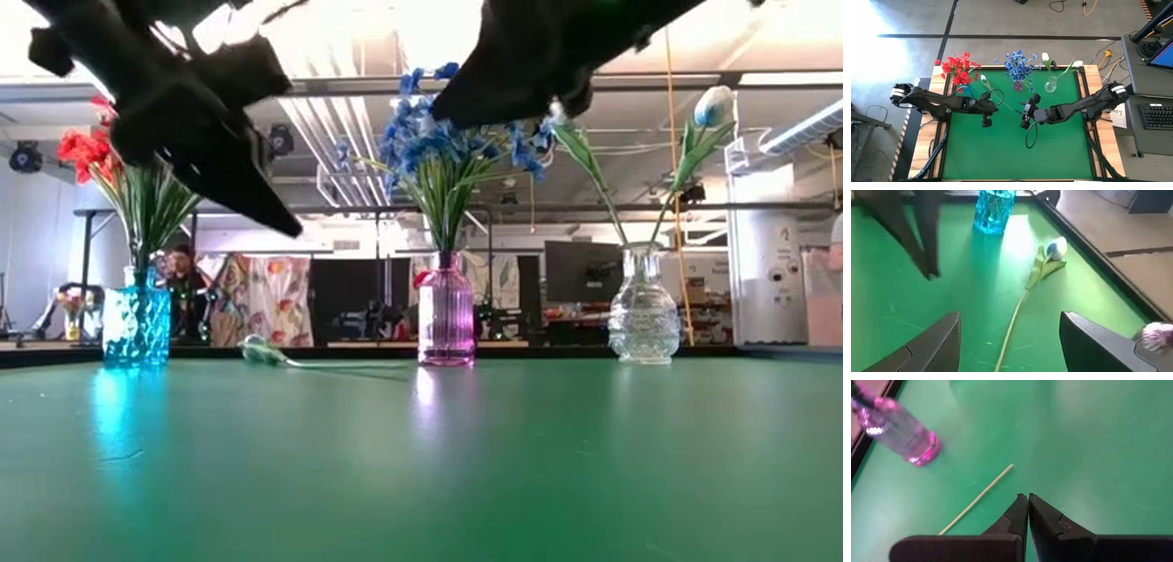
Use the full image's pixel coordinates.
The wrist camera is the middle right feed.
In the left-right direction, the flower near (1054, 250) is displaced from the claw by 103 mm to the right.
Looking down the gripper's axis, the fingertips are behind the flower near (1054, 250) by 383 mm.
